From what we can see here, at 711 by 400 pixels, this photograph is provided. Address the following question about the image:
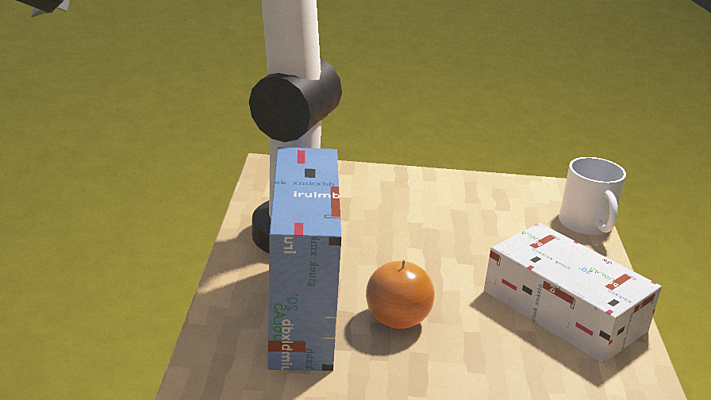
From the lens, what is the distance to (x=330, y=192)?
2.831 ft

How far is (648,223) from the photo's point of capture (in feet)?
8.67

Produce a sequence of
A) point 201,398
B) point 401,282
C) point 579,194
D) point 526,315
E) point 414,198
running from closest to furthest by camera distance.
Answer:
point 201,398, point 401,282, point 526,315, point 579,194, point 414,198

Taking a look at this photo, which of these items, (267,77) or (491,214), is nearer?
(267,77)

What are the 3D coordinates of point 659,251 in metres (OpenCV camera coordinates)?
(0.910, 0.153, 2.502)

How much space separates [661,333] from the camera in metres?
2.15

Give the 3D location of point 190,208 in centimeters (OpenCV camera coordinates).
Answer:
(-50.2, 2.5, 255.2)

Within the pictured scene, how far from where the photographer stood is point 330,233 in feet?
2.60

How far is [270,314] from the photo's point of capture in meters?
0.83

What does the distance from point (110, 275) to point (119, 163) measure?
0.65 metres

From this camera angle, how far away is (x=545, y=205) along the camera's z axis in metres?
1.21

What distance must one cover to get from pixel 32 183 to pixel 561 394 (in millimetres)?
2160

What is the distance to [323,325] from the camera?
0.84 metres

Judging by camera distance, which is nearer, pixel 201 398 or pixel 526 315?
pixel 201 398

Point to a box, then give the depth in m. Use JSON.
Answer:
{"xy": [304, 259], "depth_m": 0.801}

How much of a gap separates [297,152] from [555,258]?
0.32 metres

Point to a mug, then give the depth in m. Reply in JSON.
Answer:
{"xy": [591, 197], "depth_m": 1.117}

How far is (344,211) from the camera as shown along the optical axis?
1.16 meters

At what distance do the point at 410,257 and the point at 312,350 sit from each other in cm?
25.4
